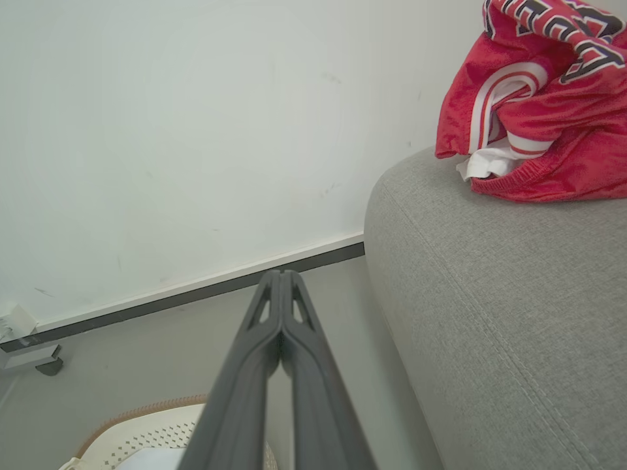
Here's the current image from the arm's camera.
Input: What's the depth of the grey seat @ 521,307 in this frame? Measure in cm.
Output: I'd say 23.5 centimetres.
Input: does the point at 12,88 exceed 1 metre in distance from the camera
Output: No.
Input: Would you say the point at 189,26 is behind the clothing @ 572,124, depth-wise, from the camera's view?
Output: Yes.
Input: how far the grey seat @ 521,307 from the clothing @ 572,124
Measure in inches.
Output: Somewhere around 5.7 inches.
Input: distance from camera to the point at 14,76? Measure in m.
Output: 0.561 metres, roughly.
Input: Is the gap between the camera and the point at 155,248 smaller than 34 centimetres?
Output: No.
